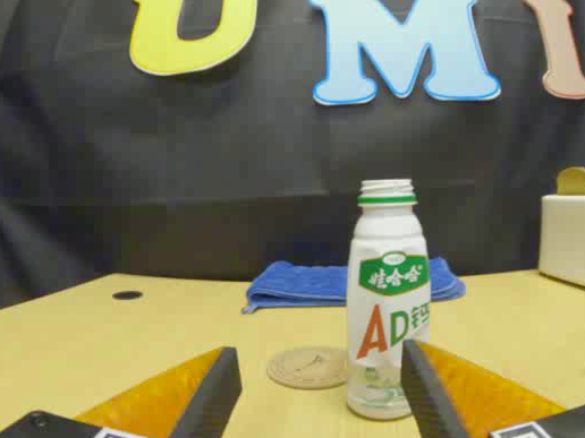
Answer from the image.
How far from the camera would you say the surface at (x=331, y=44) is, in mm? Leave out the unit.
626

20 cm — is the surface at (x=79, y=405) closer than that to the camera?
no

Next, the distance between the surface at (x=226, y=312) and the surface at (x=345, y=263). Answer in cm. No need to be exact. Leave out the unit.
26

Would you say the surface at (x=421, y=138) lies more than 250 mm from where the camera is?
yes

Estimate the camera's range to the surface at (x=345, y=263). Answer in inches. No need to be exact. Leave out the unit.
27

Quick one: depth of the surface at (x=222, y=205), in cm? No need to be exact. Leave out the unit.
70

